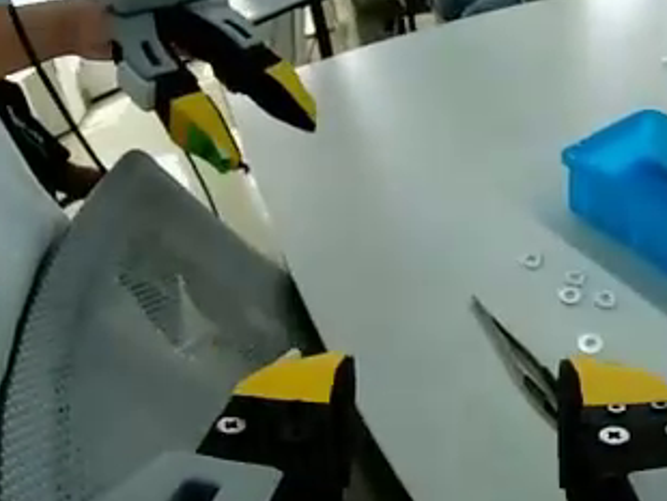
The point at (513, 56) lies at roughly 0.605 m from the camera.
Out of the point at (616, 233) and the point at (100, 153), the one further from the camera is the point at (100, 153).
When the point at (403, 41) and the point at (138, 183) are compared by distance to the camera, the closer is the point at (138, 183).
